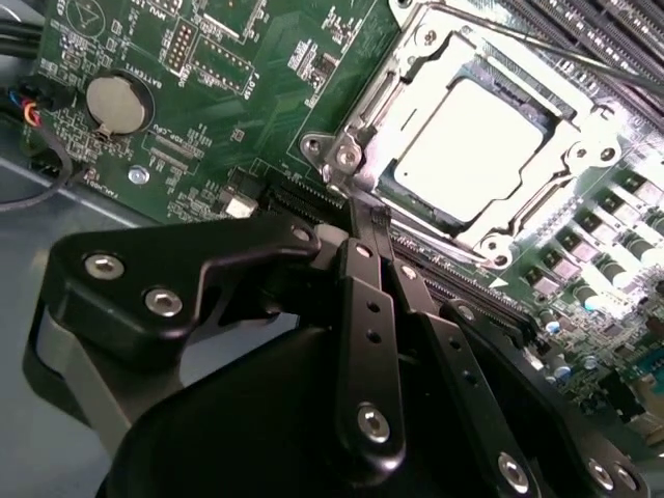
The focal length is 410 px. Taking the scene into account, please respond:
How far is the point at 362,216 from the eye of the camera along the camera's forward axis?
0.143 meters

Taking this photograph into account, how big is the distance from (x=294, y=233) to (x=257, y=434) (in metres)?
0.059

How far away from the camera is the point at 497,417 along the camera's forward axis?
0.248 ft

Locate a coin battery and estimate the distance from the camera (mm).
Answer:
(117, 105), 141 mm

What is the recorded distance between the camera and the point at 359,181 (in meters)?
0.153

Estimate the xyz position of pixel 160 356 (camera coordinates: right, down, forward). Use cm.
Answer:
(-2.9, 1.8, 6.9)

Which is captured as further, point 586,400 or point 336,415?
point 586,400

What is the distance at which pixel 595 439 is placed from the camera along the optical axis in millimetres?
84

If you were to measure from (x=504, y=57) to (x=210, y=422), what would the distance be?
0.448 ft

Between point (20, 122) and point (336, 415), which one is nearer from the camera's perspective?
point (336, 415)

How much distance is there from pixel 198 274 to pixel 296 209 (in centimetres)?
8.0

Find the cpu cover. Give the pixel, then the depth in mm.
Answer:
(586,140), 144 mm

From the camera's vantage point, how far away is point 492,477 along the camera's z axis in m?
0.061

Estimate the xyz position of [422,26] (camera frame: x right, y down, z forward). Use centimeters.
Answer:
(2.9, -6.8, 12.6)

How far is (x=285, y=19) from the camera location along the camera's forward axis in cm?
13.1

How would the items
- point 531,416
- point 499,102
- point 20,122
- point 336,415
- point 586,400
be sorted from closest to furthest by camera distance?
point 336,415, point 531,416, point 499,102, point 20,122, point 586,400

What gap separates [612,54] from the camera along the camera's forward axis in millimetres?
132

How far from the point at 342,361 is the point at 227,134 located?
10.8 centimetres

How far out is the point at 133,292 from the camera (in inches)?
2.79
